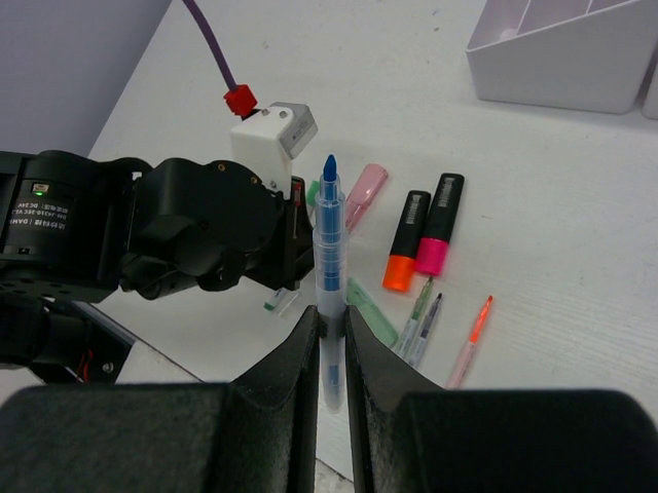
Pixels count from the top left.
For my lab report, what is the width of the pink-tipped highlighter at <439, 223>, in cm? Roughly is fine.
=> About 3 cm.
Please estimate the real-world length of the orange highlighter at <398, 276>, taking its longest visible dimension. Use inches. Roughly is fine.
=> About 4 in.
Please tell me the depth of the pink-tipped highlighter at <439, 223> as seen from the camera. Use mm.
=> About 387 mm.
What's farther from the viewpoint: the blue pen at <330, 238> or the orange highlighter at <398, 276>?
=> The orange highlighter.
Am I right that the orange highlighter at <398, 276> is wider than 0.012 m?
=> Yes.
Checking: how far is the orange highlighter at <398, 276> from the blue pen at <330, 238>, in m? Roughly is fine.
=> About 0.28 m.
